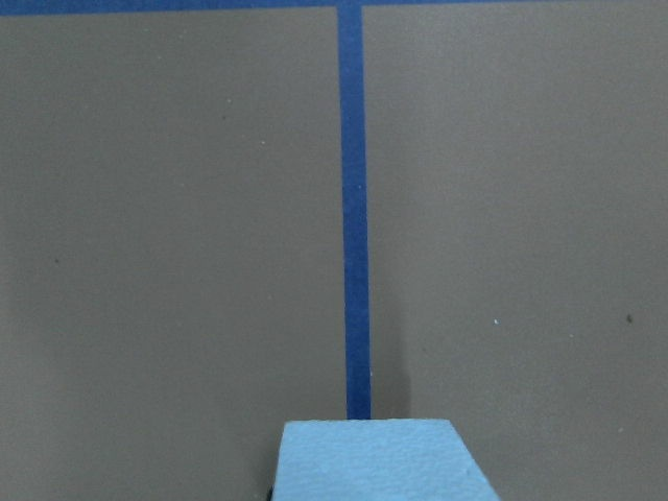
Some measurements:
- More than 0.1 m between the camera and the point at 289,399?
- yep
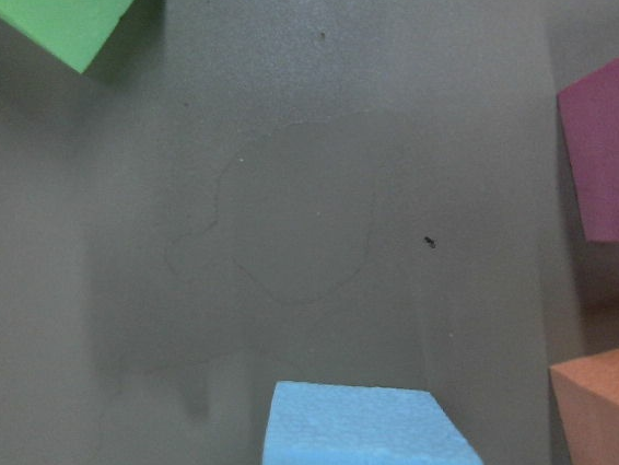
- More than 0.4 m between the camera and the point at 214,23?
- nope
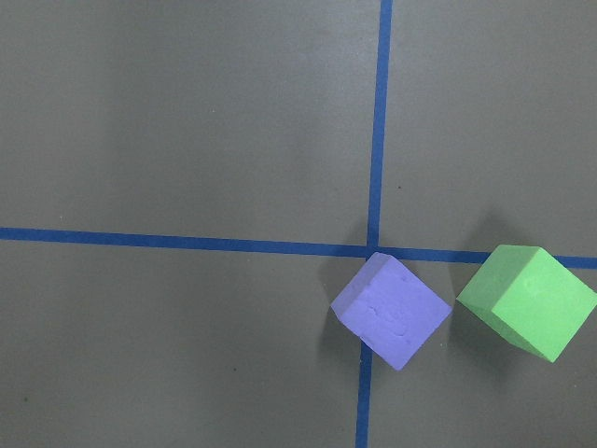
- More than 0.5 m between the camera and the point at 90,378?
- nope
